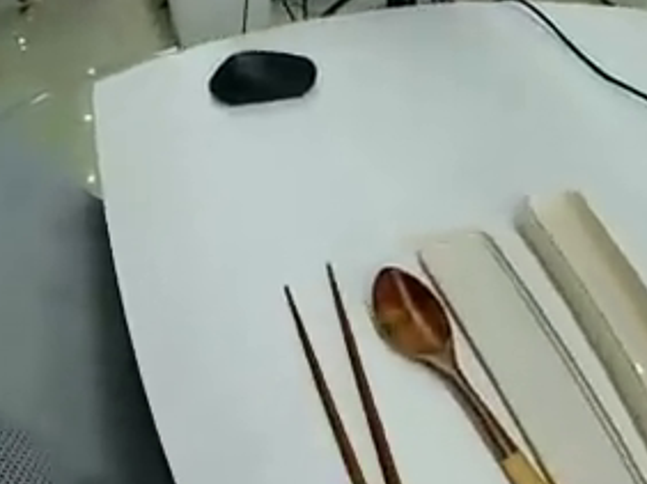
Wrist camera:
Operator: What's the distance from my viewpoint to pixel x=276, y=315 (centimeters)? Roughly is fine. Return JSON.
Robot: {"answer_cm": 30}
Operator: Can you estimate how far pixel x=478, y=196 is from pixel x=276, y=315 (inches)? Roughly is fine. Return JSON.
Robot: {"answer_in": 7}
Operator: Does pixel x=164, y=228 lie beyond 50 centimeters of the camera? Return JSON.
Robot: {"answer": false}
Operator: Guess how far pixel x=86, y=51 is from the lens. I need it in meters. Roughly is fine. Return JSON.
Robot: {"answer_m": 2.35}
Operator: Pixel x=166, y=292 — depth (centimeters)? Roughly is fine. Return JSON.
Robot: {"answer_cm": 31}
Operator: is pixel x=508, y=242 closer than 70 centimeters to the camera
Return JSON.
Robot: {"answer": true}
